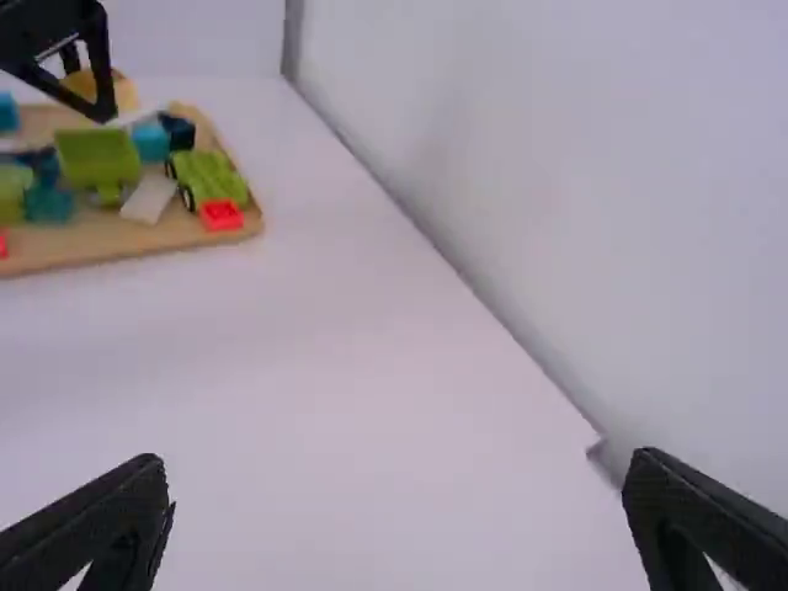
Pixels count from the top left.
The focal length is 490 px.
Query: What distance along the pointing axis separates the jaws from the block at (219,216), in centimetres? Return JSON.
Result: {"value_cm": 38.6}
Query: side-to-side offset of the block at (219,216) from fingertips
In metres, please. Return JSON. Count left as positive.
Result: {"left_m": 0.173}
